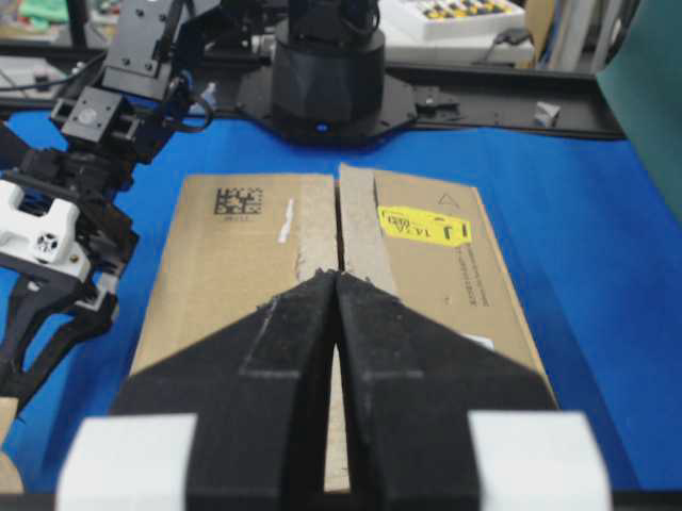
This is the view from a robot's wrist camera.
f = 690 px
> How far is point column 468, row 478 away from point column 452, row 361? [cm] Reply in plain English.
Roughly 2.5cm in a straight line.
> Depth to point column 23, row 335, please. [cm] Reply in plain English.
35.3cm.
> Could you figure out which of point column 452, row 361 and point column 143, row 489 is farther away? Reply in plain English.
The more distant is point column 452, row 361.
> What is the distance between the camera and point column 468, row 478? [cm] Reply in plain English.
About 7.8cm from the camera.
